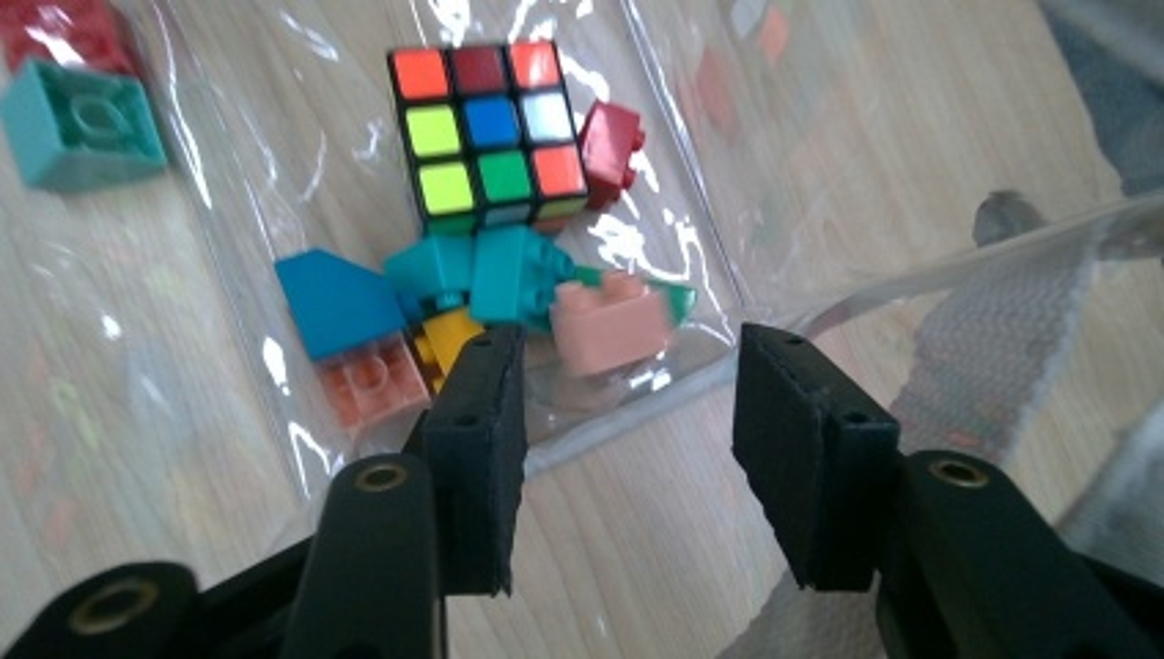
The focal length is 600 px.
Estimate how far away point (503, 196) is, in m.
0.19
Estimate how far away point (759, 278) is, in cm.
27.0
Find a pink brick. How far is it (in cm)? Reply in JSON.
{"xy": [613, 328], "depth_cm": 20.1}
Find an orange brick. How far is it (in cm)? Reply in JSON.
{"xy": [371, 385], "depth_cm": 20.4}
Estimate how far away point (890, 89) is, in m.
0.30
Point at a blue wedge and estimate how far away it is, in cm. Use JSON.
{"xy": [330, 306], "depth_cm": 17.2}
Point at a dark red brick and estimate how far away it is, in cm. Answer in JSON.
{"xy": [613, 144], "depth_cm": 22.3}
